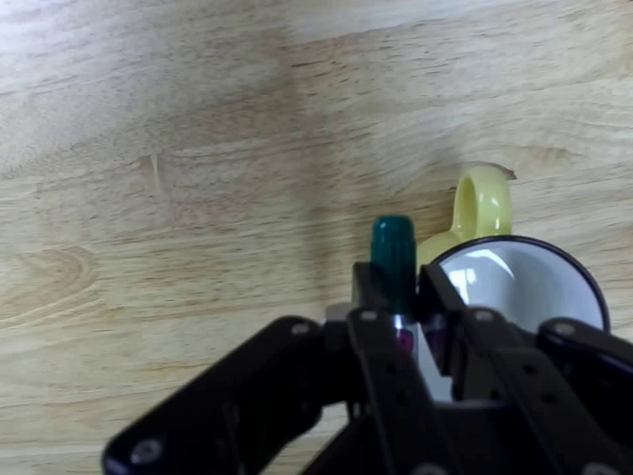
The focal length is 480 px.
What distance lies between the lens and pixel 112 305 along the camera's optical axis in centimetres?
32.9

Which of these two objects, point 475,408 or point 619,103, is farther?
point 619,103

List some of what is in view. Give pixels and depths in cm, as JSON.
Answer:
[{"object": "pen", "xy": [393, 254], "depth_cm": 17.0}, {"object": "cup", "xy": [483, 200], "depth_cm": 23.4}]

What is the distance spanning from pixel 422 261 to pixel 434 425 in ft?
0.643

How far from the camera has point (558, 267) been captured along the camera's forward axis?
221 millimetres

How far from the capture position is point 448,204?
302 millimetres

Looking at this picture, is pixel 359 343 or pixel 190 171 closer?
pixel 359 343

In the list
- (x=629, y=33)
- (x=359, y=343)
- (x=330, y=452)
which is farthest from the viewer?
(x=629, y=33)

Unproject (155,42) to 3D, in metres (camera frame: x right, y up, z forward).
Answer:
(-0.102, 0.123, 0.306)

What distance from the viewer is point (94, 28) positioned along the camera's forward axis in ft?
1.011

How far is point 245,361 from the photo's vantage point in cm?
10.8

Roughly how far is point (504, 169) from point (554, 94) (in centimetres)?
5.1

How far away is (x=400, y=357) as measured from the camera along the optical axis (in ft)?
0.335

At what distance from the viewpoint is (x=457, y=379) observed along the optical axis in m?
0.130

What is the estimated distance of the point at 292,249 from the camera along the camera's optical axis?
31.4 centimetres

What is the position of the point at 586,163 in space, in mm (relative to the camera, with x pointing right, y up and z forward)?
(163, 45, 293)

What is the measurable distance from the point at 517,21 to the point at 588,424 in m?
0.270

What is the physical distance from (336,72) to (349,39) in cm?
2.1
